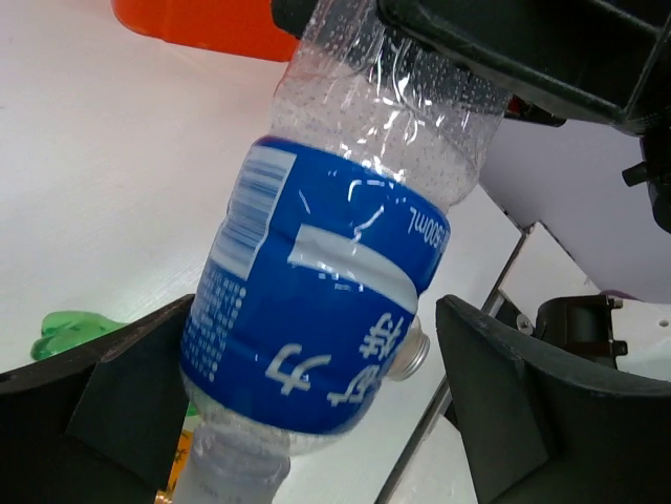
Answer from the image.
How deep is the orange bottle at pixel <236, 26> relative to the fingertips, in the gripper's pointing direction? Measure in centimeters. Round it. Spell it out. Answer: forty centimetres
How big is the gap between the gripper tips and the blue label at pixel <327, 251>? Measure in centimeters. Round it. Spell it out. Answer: six centimetres
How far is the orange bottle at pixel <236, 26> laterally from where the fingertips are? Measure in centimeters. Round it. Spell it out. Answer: left by ten centimetres
